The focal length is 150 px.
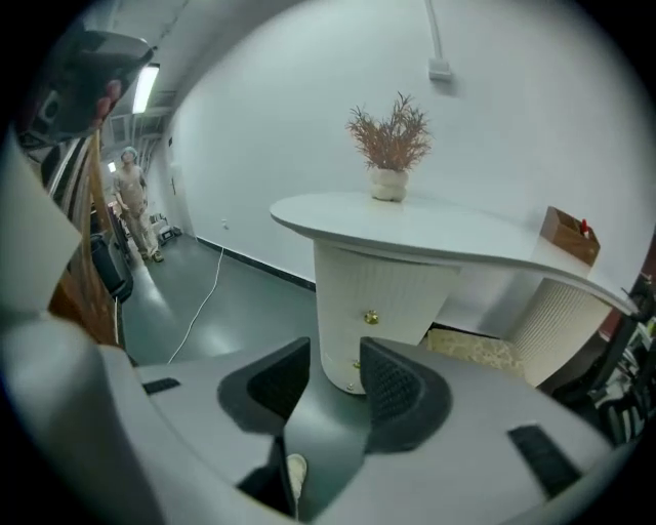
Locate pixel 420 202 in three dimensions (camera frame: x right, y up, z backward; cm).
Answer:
(28.4, 19.1, -44.1)

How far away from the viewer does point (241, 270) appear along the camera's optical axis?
137.0cm

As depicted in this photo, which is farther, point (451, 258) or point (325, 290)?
point (325, 290)

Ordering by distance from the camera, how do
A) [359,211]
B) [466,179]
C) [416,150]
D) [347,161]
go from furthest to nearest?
[347,161] → [466,179] → [416,150] → [359,211]

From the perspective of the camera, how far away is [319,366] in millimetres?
698

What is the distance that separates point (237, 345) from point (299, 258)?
2.270ft

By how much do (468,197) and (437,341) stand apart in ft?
1.954

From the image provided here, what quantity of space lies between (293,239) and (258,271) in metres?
0.577

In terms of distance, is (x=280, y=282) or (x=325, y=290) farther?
(x=280, y=282)

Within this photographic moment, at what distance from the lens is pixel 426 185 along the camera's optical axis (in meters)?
0.571

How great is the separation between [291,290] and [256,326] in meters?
0.384

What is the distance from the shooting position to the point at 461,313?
0.714 metres

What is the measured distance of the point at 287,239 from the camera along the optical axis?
1.075 meters

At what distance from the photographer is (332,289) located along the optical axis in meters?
0.306

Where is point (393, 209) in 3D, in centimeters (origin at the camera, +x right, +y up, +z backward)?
(11.9, 10.3, -28.5)

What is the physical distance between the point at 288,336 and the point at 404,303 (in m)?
0.790

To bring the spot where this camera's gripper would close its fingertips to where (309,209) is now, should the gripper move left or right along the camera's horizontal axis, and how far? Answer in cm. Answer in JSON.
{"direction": "left", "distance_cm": 3.4}

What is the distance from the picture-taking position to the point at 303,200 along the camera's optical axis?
37.0 cm

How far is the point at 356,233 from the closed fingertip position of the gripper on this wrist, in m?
0.100

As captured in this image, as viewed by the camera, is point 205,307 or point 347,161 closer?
point 347,161

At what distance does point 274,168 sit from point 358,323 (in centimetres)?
101.2

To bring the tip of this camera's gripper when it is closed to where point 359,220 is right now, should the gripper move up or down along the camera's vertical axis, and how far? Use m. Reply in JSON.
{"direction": "up", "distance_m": 0.106}

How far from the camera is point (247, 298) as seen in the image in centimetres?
106.9

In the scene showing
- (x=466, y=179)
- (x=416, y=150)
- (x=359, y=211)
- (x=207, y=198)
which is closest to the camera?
(x=359, y=211)

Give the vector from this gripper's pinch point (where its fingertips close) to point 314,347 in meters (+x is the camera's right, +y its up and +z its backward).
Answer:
(-0.095, -0.421, -0.685)

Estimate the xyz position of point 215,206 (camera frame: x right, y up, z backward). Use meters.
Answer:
(-1.246, 0.590, -1.368)

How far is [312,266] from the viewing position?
3.552 ft
